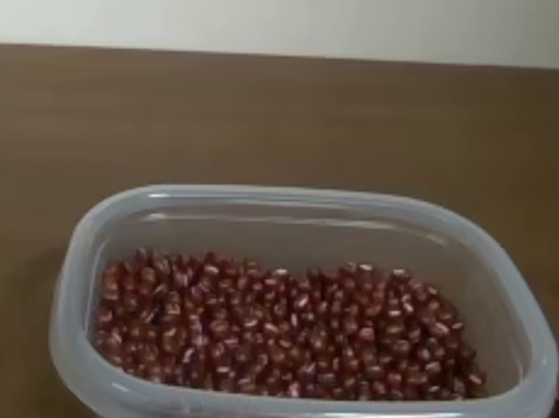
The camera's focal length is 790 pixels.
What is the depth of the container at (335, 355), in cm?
24.4
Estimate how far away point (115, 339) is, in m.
0.271
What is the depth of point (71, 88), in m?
0.562
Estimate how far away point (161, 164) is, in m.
0.477
